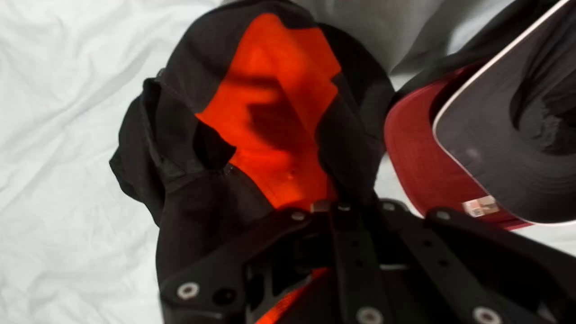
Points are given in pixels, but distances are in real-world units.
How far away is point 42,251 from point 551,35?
0.687 metres

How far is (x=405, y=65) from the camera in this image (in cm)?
28.7

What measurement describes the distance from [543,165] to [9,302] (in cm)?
85.3

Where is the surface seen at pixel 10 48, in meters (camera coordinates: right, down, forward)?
(-0.292, -0.120, 0.346)

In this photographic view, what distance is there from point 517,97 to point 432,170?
0.100 meters

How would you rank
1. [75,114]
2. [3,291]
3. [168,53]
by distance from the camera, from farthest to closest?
[3,291] > [75,114] > [168,53]

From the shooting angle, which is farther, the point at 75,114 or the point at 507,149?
the point at 75,114

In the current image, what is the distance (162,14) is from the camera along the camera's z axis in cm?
30.3

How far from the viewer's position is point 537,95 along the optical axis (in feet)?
0.812

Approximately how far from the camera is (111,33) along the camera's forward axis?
0.320 meters

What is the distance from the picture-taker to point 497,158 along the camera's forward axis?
26.7cm

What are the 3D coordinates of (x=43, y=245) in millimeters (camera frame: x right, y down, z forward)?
(-388, 131, 521)

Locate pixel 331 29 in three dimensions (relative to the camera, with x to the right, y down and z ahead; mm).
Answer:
(36, -114, 282)

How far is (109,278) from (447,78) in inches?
21.73

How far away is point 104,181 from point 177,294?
40.6 cm

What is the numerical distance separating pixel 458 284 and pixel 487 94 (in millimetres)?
219

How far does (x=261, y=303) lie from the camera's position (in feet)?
0.343

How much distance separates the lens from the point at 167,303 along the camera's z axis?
0.081m

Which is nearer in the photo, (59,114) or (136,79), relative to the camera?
(136,79)

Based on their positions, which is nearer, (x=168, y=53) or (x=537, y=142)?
(x=537, y=142)

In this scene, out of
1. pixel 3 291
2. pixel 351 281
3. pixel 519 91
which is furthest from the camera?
pixel 3 291

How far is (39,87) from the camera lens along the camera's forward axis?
14.50 inches

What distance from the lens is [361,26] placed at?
0.910ft
